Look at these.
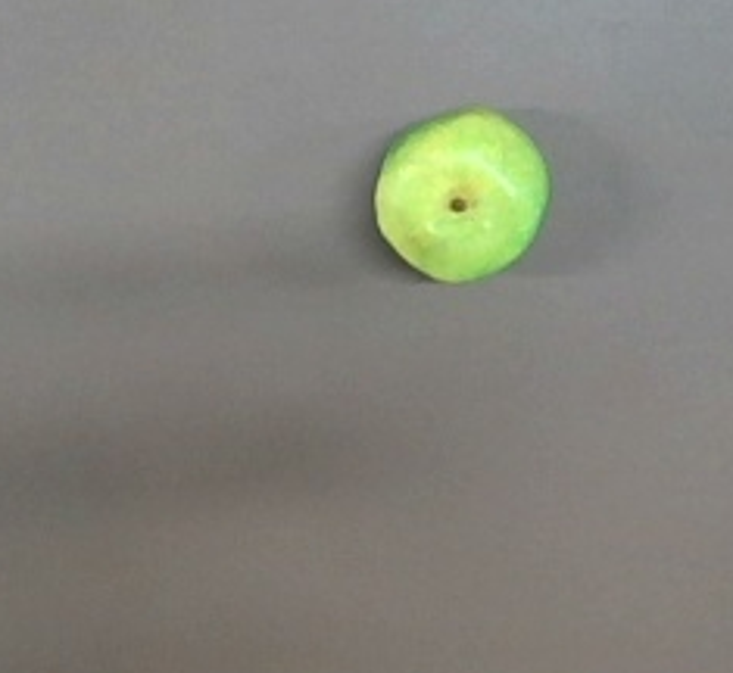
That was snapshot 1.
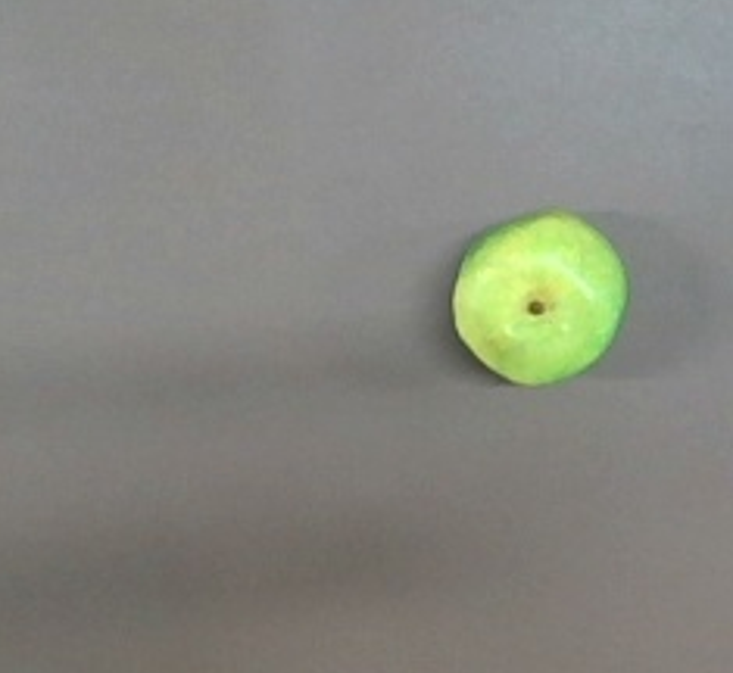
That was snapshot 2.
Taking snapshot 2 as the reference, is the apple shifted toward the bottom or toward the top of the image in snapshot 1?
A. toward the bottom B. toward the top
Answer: B. toward the top
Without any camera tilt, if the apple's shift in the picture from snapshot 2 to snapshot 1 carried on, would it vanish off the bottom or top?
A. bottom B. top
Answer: B. top
